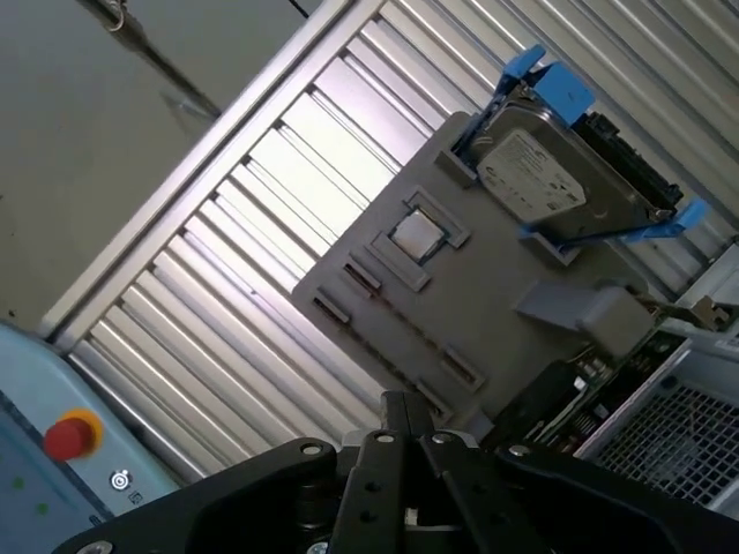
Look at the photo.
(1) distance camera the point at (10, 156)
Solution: 110.8 centimetres
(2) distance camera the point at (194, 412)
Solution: 38.3 centimetres
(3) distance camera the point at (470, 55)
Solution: 36.9 centimetres
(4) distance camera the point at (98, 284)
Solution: 37.6 centimetres
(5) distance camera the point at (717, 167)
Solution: 37.1 centimetres
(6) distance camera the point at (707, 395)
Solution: 27.5 centimetres
